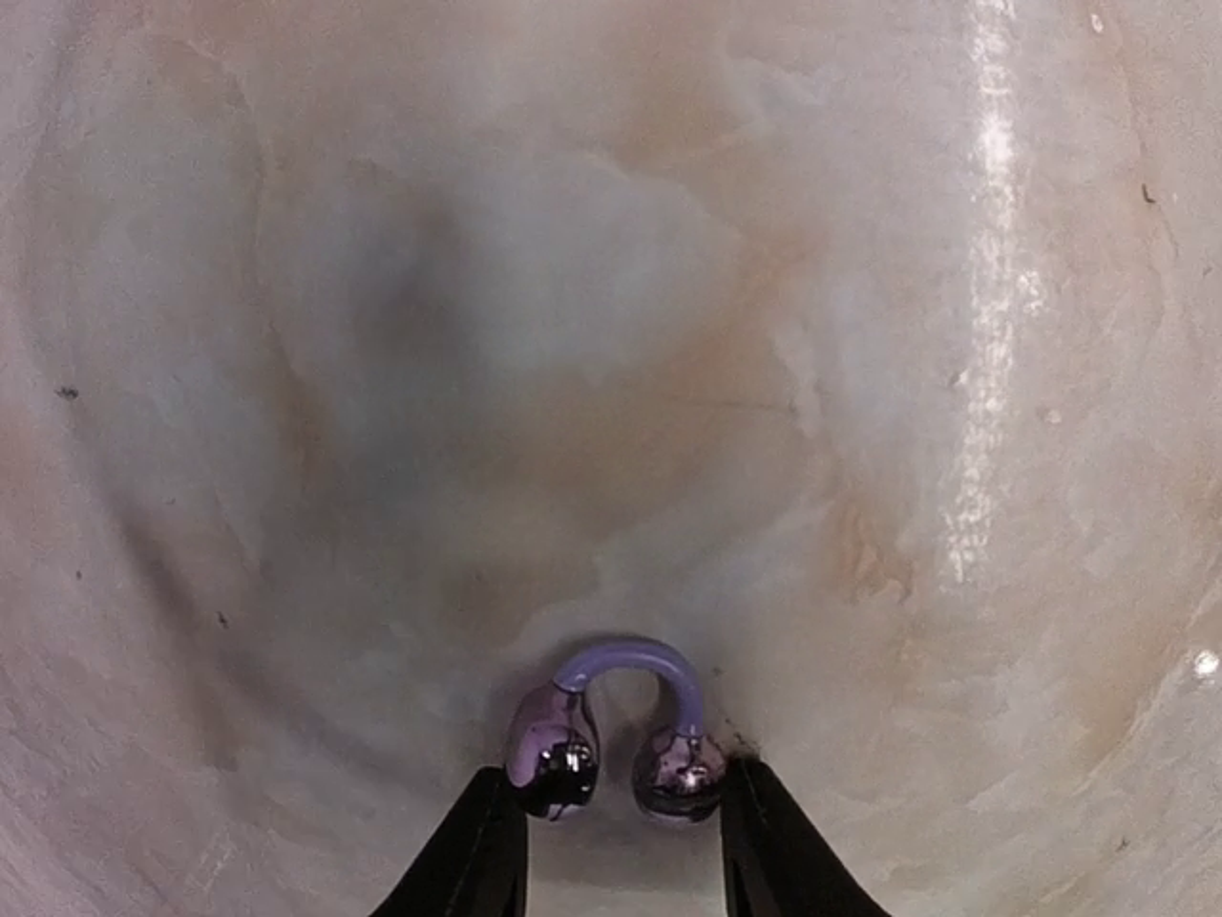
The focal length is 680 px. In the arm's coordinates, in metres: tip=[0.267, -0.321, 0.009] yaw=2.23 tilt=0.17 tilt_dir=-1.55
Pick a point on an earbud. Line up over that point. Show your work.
Earbud: pixel (554, 736)
Spot straight below the gripper: (621, 793)
Gap right in the picture: about -0.008 m
Gap up in the picture: about 0.016 m
Picture right, in the arm's axes = (cos(yaw), sin(yaw)) = (cos(2.23), sin(2.23)) = (-0.612, 0.790)
Picture up, in the arm's axes = (-sin(yaw), cos(yaw)) = (-0.790, -0.612)
Move = gap right * picture right + gap up * picture up = -0.008 * (-0.612, 0.790) + 0.016 * (-0.790, -0.612) = (-0.008, -0.016) m
Goal = tip + move = (0.267, -0.321) + (-0.008, -0.016) = (0.259, -0.337) m
Distance to move = sqrt((-0.008)^2 + (-0.016)^2) = 0.018 m
Lined up to begin with (within 0.02 m)? 0.018 < 0.02, so yes
